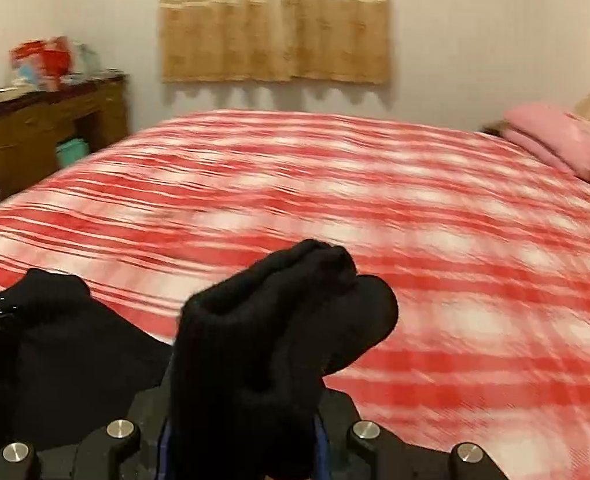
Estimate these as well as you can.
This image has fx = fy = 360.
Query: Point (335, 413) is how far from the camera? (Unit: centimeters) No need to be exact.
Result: around 8 cm
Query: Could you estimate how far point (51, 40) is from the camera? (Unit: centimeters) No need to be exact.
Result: around 171 cm
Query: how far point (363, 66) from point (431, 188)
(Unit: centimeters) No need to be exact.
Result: around 164 cm
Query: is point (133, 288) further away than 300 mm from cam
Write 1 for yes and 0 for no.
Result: 1
